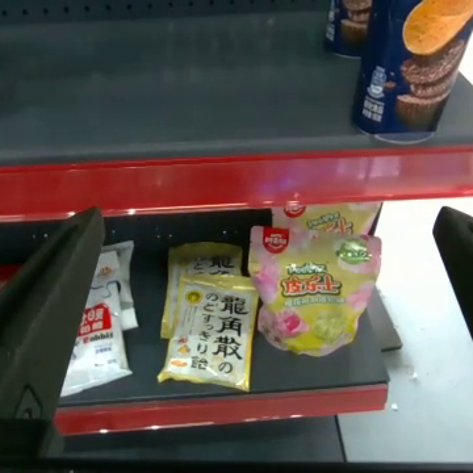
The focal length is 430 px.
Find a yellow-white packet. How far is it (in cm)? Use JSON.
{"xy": [210, 346], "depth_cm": 66.7}
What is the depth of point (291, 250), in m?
0.590
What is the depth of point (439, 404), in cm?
114.7
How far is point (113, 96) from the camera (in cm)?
37.8
